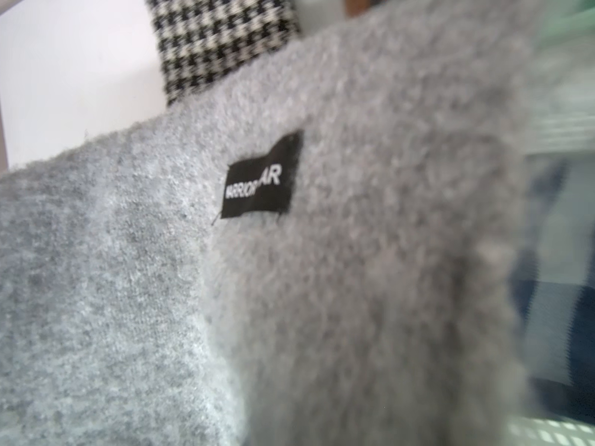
Camera-to-spot at pixel (52, 214) range?
Answer: 0.126 m
What depth does the camera see the spot at pixel (141, 424) at?
Answer: 0.112 m
Say the depth of the spot at pixel (93, 305).
Answer: 0.116 m
Depth reading at the spot at pixel (142, 406)?
Answer: 0.112 m
What is the depth value of the spot at pixel (3, 341)?
Answer: 0.117 m
Length of the straight line joining the spot at pixel (52, 214) and the spot at pixel (31, 396)?
Answer: 0.079 m
